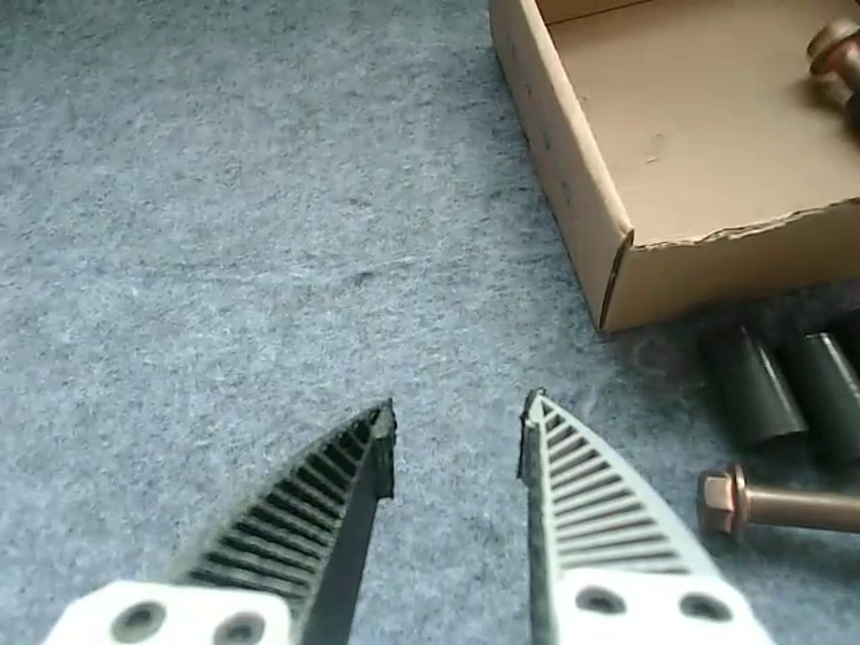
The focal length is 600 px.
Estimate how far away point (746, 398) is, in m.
0.167
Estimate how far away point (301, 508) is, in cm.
9.6
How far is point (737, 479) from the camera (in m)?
0.154
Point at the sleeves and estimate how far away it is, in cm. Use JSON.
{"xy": [753, 387], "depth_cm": 16.6}
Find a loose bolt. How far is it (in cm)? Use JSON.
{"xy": [780, 504], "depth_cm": 15.2}
